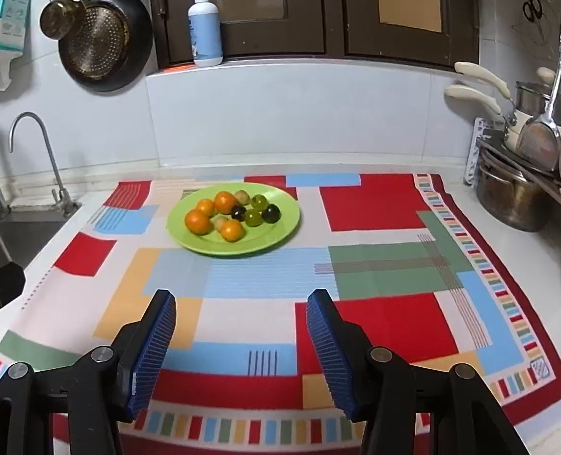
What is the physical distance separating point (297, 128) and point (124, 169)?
392mm

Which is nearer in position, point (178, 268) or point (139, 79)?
point (178, 268)

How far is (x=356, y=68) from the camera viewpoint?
51.3cm

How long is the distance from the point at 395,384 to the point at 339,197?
0.517m

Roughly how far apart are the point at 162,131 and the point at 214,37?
0.736ft

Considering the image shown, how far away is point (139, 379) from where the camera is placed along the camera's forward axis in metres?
0.069

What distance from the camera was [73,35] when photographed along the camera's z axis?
39.6 centimetres

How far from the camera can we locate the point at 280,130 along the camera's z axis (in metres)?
0.585

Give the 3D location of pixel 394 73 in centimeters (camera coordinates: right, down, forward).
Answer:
(23.6, -29.9, 51.6)

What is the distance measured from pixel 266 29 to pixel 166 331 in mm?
614

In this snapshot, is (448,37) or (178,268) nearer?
(178,268)

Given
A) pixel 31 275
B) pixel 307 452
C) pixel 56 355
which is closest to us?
pixel 307 452

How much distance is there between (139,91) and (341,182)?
0.455 meters

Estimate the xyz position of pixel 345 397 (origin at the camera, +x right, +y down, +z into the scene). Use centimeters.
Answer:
(1.9, 4.6, 7.2)

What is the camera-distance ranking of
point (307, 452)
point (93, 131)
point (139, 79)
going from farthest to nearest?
point (93, 131)
point (139, 79)
point (307, 452)

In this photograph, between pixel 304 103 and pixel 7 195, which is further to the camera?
pixel 7 195

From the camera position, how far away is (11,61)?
16.72 inches

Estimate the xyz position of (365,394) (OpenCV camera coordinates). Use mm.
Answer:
(24, 43, 69)

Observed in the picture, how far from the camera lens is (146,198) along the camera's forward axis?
57.6cm

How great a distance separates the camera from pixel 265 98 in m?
0.546

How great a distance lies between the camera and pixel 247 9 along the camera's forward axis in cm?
50.9

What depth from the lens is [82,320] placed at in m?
0.311

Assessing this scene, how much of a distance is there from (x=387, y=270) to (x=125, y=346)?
1.239ft
